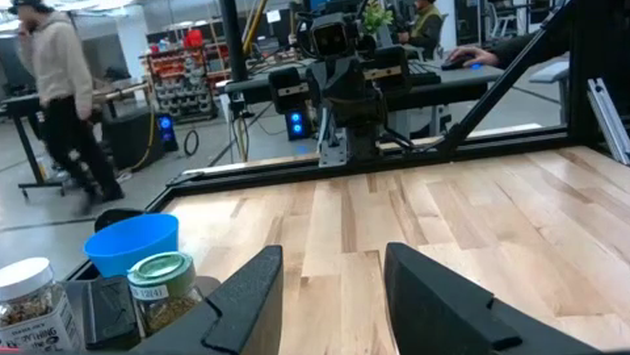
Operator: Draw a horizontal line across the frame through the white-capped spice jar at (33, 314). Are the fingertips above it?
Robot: yes
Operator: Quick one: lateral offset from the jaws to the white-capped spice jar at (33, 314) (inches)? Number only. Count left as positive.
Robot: 8.2
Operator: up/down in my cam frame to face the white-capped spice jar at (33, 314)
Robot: down
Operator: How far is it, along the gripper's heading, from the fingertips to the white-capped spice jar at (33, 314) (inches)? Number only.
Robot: 6.6
